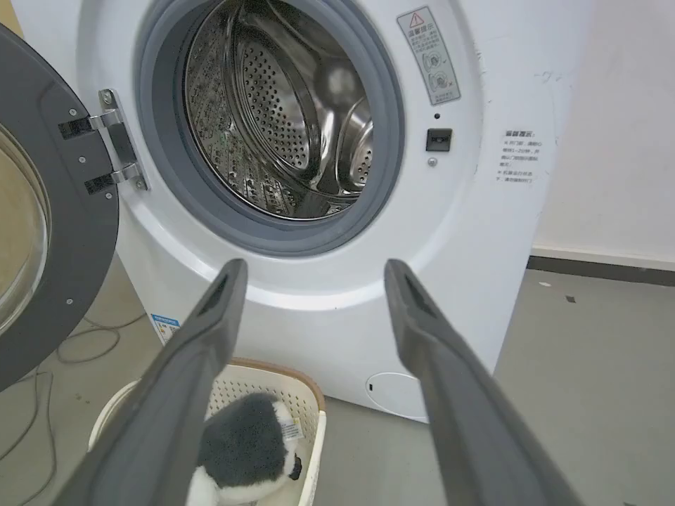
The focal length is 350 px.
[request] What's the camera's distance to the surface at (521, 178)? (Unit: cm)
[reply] 32.0cm
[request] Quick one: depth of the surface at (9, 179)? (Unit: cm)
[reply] 35.1cm
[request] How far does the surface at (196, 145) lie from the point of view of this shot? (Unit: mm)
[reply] 511mm
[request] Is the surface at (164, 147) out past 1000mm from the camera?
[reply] nope
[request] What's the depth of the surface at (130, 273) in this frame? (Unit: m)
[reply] 0.601m
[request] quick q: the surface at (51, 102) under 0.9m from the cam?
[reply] yep
